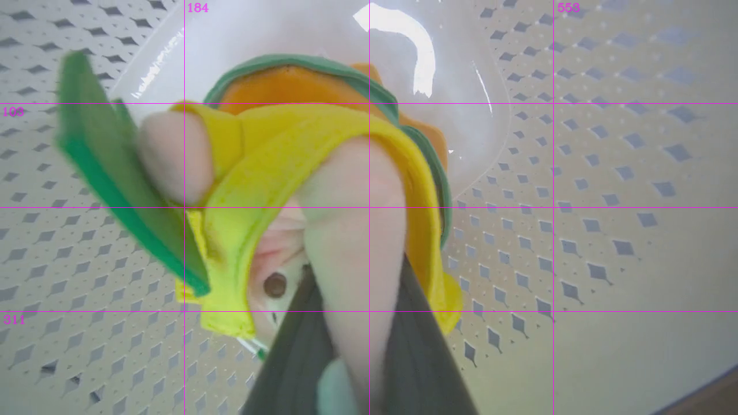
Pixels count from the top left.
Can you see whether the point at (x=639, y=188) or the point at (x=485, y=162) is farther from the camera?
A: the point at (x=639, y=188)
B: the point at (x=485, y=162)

B

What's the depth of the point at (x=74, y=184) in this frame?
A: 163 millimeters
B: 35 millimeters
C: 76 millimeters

A

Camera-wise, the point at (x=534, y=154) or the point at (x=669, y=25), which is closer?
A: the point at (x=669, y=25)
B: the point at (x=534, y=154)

A

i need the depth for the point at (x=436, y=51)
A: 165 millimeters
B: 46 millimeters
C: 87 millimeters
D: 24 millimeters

A

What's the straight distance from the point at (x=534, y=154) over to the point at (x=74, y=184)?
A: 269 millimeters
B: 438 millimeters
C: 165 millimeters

A

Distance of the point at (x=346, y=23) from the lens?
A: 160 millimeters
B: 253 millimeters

A

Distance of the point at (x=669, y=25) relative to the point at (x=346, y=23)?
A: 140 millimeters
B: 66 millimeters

A

